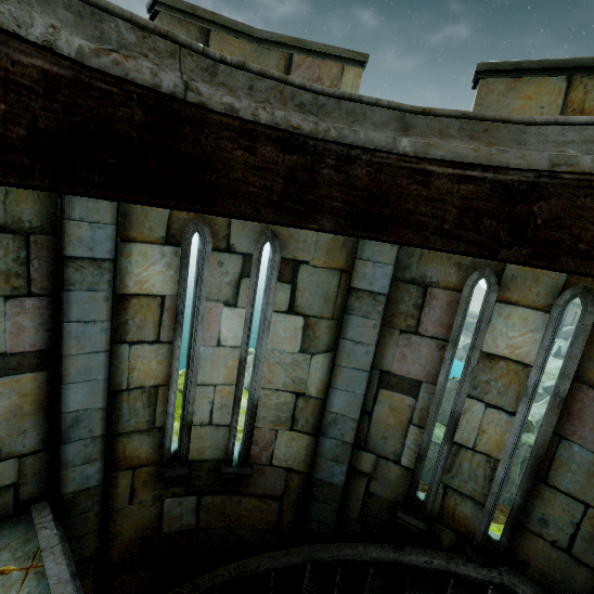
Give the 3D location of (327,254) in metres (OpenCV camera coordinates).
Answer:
(0.41, -0.57, 4.64)

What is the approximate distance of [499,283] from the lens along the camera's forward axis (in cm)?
415

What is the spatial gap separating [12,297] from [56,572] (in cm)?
282

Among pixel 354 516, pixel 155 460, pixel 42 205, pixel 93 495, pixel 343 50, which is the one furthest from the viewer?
pixel 354 516

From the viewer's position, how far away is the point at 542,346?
393 centimetres

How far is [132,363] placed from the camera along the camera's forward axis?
172 inches

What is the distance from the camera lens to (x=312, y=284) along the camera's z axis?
15.5ft

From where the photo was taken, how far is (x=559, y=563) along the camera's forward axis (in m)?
3.98

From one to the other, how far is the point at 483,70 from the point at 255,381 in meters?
4.72

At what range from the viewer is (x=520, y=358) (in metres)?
4.09

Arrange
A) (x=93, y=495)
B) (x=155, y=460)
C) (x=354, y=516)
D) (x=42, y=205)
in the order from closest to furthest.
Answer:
(x=42, y=205) < (x=93, y=495) < (x=155, y=460) < (x=354, y=516)

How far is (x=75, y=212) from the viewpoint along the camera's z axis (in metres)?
3.50

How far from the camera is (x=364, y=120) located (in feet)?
5.57

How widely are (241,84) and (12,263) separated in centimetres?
323

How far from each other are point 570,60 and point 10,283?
6.04 m

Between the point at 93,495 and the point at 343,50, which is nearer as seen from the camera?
the point at 343,50

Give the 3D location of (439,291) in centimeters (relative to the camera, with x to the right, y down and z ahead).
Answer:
(179, -8, 443)

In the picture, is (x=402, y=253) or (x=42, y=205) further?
(x=402, y=253)

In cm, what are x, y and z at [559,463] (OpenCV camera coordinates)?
(291, 185, 393)

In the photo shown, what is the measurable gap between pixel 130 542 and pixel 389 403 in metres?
4.32

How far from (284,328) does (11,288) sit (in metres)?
3.10

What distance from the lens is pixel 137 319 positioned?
426cm

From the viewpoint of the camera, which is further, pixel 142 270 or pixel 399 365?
pixel 399 365
